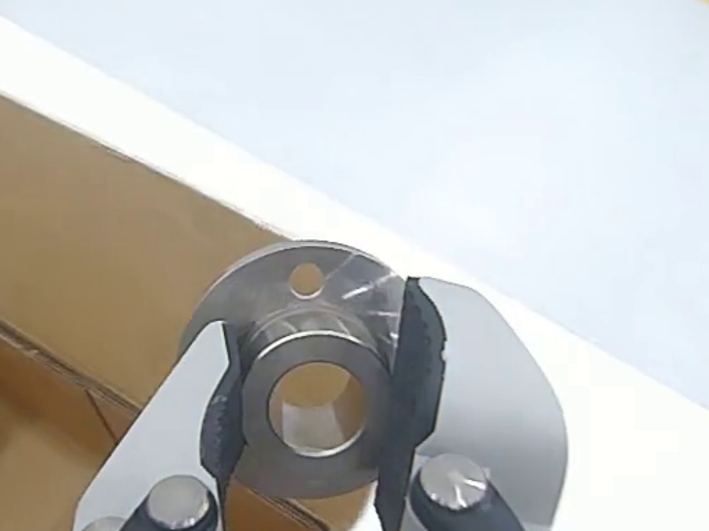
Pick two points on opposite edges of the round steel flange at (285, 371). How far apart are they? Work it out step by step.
Actual size: about 5.0 cm
Endpoints: (271, 494), (301, 242)
Size in pixels = sqrt((301 - 271)^2 + (494 - 242)^2) = 254 px
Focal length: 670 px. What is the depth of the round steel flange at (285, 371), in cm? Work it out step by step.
Distance = focal length * actual size / size in pixels = 670 * 5.0 / 254 = 13.2 cm
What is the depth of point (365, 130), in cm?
149.2
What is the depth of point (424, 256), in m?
0.58
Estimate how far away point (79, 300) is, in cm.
32.0
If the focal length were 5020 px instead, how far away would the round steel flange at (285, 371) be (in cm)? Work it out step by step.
Distance = focal length * actual size / size in pixels = 5020 * 5.0 / 254 = 98.8 cm
